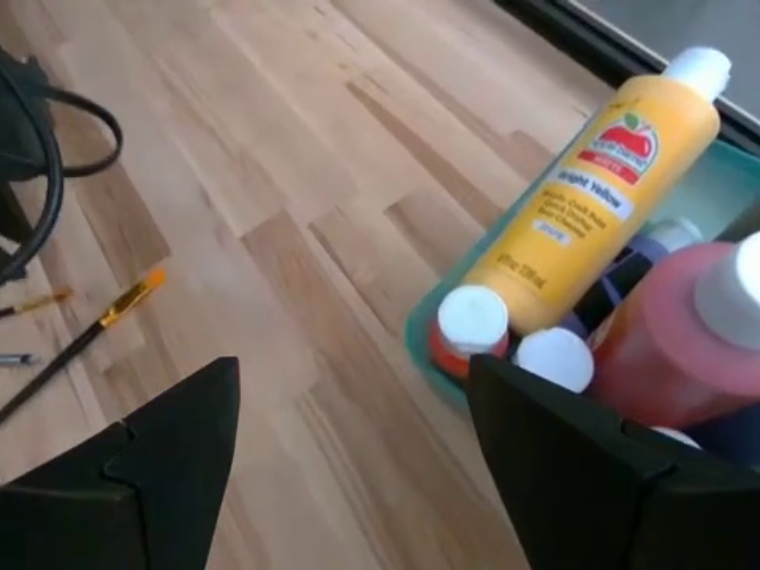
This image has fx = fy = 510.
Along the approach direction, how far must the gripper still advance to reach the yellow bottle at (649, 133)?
About 144 mm.
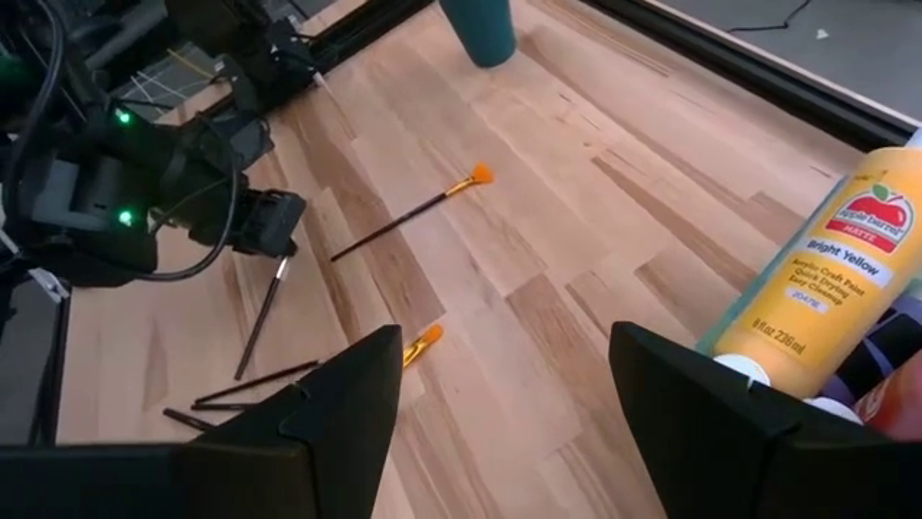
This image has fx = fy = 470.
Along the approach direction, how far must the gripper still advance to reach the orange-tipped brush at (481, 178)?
About 353 mm.
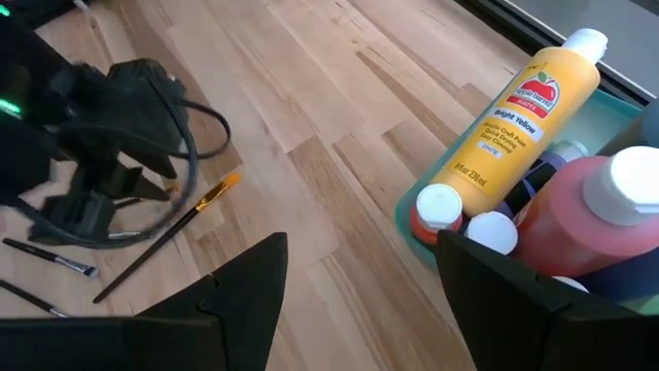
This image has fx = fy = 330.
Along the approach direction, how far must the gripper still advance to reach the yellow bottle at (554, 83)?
About 144 mm.
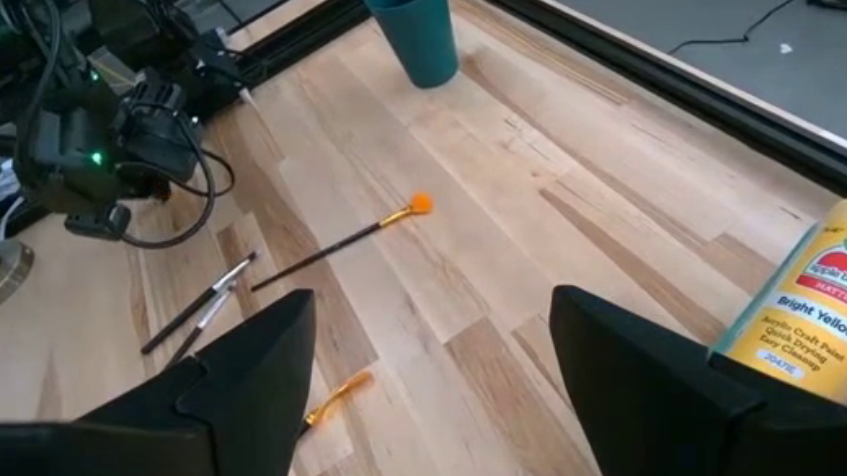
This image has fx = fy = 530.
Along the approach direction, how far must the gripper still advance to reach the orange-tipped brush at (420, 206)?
About 346 mm.
